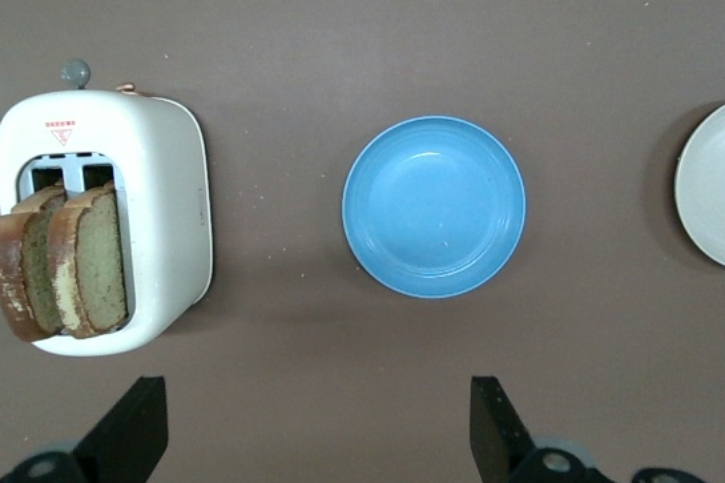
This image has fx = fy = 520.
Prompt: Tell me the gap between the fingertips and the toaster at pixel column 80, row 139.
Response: The toaster at pixel column 80, row 139 is located 34.0 cm from the end effector's fingertips.

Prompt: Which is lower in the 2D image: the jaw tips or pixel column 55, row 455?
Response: In the 2D image, pixel column 55, row 455 appears lower than the jaw tips.

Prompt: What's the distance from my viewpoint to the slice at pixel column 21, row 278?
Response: The photo places the slice at pixel column 21, row 278 at a depth of 35.5 cm.

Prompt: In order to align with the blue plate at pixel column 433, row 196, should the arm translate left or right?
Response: Aligning the TCP with the blue plate at pixel column 433, row 196 requires a shift to the right.

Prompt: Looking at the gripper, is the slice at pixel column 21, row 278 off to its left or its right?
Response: With the gripper as reference, the slice at pixel column 21, row 278 sits to the left.

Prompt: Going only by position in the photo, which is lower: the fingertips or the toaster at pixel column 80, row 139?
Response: The fingertips are lower in the photo.

